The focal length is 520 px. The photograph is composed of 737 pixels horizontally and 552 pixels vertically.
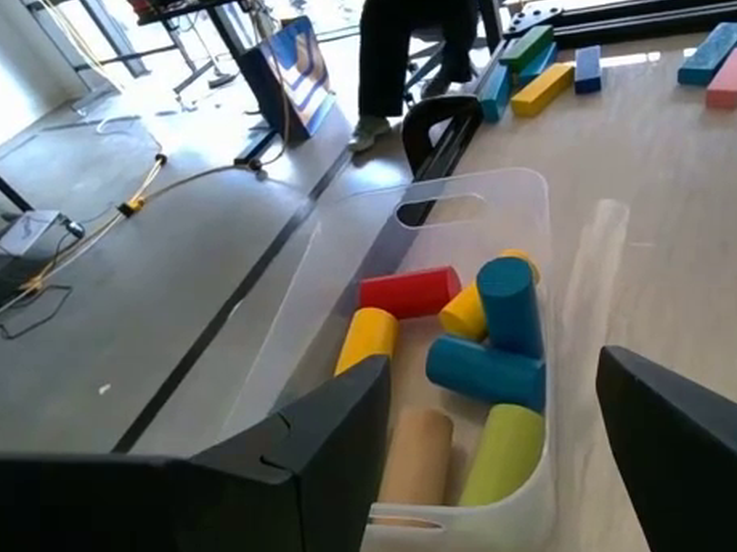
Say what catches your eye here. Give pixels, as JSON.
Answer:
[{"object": "clear bins", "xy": [511, 209]}]

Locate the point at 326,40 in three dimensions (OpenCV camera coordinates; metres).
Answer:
(-0.255, -1.501, 3.391)

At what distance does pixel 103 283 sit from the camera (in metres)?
2.510

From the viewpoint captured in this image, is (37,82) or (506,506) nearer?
(506,506)

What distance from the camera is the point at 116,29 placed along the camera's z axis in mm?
4012

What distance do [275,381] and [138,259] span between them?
2477mm

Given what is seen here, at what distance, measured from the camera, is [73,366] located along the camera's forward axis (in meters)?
2.124

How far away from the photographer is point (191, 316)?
81.09 inches

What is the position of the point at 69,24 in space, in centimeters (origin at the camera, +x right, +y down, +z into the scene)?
(-212.0, -180.0, 401.2)

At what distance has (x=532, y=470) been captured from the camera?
8.72 inches

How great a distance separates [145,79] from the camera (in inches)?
171.96

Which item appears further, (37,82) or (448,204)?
(37,82)

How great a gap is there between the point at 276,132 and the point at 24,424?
5.723 ft

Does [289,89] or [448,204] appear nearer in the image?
[448,204]

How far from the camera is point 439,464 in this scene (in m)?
0.242

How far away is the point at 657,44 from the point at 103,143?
409.9 cm

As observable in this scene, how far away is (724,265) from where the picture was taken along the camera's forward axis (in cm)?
28.7
